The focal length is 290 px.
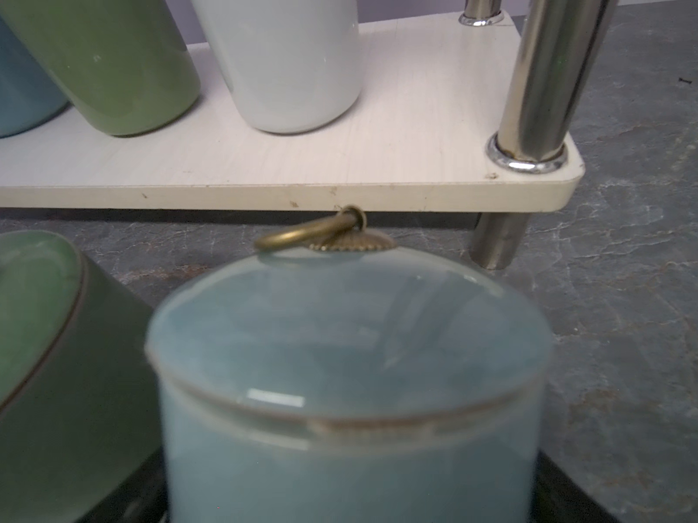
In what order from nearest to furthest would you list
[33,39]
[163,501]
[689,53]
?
[163,501], [33,39], [689,53]

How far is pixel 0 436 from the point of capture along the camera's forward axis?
0.073 meters

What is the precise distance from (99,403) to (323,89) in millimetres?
148

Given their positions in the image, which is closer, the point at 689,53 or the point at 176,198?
the point at 176,198

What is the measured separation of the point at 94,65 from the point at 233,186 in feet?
0.329

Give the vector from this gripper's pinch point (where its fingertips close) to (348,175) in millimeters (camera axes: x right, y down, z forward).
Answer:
(1, -85, 37)

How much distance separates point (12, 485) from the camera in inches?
3.19

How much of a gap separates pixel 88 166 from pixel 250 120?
10.2 centimetres

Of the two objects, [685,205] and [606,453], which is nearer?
[606,453]

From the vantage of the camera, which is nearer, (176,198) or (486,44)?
(176,198)

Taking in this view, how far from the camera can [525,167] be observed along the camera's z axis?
0.119 metres

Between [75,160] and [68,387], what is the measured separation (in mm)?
158

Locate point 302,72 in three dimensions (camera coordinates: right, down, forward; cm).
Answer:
(-2.2, -8.2, 13.4)

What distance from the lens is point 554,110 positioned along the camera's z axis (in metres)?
0.106

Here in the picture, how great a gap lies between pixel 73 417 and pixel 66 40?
6.49 inches

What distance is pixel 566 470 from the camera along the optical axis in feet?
0.384

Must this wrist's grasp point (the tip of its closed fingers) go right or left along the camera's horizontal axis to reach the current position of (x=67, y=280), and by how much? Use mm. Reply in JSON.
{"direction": "left", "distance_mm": 85}

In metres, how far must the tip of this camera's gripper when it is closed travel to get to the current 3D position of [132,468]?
0.088

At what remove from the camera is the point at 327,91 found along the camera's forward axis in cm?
14.4

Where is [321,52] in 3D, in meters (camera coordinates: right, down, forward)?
(-0.013, -0.089, 0.131)

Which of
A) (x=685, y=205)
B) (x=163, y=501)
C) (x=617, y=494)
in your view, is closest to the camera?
(x=163, y=501)

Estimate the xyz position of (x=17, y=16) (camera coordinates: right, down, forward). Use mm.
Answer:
(-158, -108, 133)

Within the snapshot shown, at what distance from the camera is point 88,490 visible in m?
0.102

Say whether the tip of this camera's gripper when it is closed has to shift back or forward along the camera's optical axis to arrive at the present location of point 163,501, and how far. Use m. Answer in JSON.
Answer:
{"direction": "back", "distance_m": 0.034}

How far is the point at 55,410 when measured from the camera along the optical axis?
8.2 centimetres

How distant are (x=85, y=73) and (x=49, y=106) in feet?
0.338

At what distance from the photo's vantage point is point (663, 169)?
0.199 m
